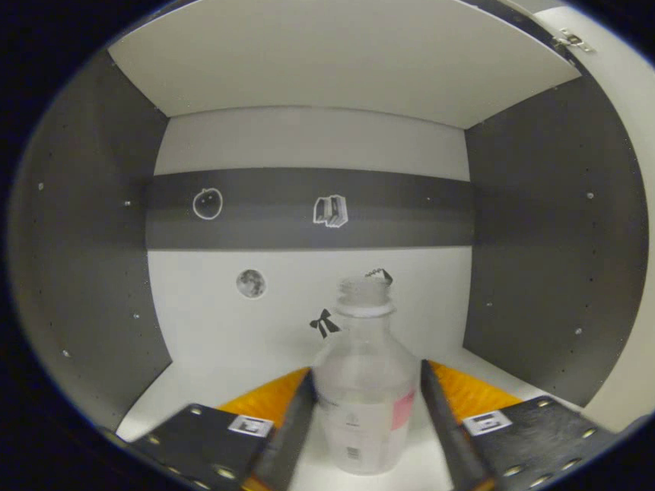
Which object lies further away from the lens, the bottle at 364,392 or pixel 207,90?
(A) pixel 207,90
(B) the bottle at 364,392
A

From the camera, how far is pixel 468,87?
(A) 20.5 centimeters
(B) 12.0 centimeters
A

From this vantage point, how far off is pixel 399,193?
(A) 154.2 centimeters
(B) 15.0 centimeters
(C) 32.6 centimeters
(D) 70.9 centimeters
C

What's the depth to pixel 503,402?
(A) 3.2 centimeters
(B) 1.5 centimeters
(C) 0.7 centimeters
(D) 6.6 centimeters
D

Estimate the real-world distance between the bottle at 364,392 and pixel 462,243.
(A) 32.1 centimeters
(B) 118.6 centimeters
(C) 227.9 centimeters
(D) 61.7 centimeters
A

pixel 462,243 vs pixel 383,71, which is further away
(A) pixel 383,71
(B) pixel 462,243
B

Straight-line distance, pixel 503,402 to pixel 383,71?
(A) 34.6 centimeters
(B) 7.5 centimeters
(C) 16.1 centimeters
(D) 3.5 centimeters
A

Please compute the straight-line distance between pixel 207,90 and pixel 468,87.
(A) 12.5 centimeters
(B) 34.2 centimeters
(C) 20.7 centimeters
B

